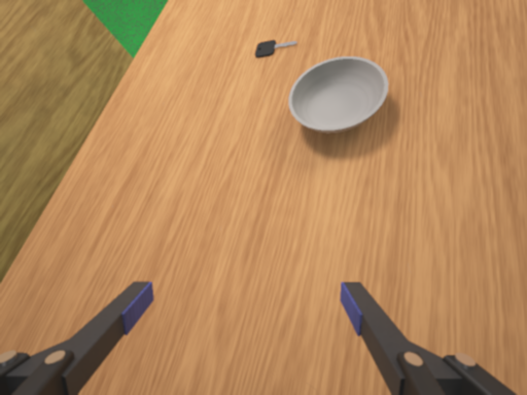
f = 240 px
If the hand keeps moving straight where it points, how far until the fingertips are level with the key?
about 0.223 meters

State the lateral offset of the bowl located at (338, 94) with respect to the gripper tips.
right by 0.081 meters

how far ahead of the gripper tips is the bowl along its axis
about 0.145 meters

